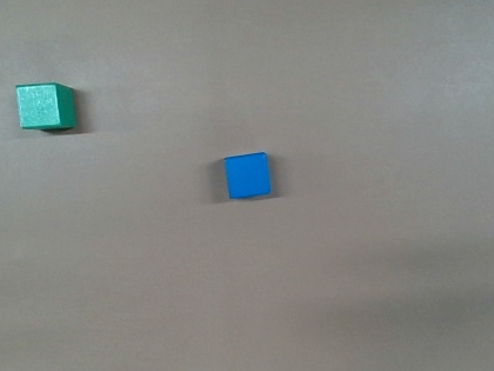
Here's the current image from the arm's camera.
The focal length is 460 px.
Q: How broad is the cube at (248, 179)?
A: Measured across, the cube at (248, 179) comes to 5.0 cm.
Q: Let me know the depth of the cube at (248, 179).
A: Seen from the camera, the cube at (248, 179) lies at a depth of 54.1 cm.
